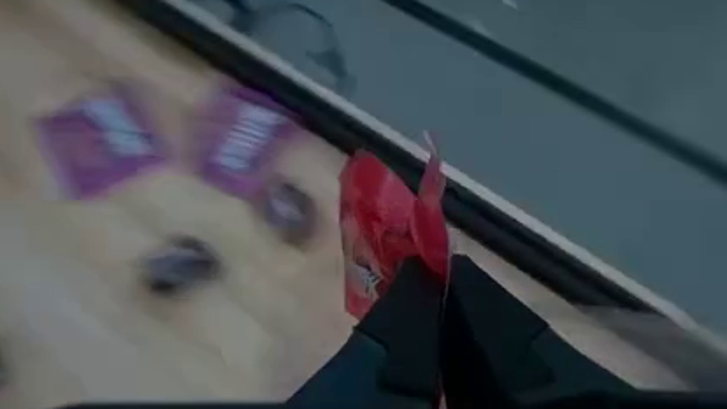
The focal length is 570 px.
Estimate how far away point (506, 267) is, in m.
0.38
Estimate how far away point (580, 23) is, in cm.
176.4
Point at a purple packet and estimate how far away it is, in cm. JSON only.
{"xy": [102, 143], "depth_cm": 40.8}
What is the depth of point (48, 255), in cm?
36.2
